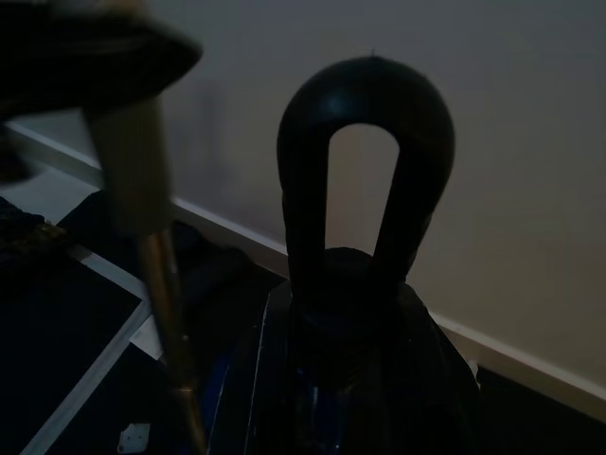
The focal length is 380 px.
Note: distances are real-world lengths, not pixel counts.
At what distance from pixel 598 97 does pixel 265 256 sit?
0.575m

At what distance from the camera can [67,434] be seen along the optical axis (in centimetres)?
60.3

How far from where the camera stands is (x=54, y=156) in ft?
2.841

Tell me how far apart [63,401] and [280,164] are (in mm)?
749

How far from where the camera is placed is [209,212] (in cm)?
76.7

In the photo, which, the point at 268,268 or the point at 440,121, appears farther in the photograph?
the point at 268,268

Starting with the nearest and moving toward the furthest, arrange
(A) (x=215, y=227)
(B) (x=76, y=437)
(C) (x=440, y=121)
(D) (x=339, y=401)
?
(C) (x=440, y=121)
(D) (x=339, y=401)
(B) (x=76, y=437)
(A) (x=215, y=227)

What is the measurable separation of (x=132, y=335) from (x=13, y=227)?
339 millimetres

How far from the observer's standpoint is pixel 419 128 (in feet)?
0.194

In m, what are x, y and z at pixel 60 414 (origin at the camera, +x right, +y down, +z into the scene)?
(-0.392, 0.312, 0.617)

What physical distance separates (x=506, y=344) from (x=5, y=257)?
36.50 inches

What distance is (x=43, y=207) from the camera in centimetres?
84.0

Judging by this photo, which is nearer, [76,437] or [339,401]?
[339,401]

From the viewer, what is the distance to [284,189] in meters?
0.067

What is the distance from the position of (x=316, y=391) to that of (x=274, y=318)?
0.079 ft

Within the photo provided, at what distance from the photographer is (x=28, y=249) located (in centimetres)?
74.3

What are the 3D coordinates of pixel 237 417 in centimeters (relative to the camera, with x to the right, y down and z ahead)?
(-1.1, 3.2, 6.2)

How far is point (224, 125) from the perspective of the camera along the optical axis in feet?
1.789

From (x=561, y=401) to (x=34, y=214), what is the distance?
108.3cm

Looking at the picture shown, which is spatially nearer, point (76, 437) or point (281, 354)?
point (281, 354)

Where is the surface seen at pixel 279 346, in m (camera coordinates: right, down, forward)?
(-0.004, 0.023, 0.072)

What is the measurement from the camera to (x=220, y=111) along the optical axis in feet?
1.735

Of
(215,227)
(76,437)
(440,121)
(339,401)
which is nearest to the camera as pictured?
(440,121)
